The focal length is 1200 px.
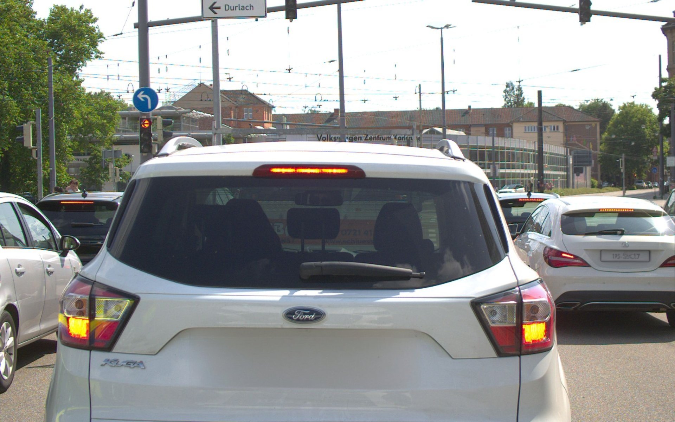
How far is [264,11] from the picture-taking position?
27.8 meters

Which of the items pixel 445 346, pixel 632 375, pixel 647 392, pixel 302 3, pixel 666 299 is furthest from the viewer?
pixel 302 3

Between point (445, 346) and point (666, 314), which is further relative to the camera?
point (666, 314)

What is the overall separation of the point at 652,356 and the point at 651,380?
149cm

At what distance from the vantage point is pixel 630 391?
9225 millimetres

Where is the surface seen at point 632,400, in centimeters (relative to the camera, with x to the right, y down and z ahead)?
(218, 141, 881)

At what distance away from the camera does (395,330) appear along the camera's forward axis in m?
3.53

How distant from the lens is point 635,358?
36.0 feet

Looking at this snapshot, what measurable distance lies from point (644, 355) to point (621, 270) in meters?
1.35

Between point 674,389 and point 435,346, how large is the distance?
629 centimetres

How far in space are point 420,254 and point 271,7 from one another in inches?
969

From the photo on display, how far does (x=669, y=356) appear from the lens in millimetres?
11104

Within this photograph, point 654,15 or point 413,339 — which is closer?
point 413,339

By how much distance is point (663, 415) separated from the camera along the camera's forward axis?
825 cm

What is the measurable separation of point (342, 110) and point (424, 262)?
69188 millimetres

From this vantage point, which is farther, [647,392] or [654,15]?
[654,15]

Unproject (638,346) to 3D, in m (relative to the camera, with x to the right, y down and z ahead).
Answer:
(2.96, 1.35, 11.74)

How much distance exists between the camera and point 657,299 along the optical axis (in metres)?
12.2

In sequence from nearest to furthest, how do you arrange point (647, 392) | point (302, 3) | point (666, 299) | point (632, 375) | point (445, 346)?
point (445, 346) < point (647, 392) < point (632, 375) < point (666, 299) < point (302, 3)

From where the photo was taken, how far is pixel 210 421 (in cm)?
360

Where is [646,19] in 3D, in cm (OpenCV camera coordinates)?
(732, -438, 2831)

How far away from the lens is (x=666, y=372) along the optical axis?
1017 cm

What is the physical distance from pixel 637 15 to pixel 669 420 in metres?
21.6
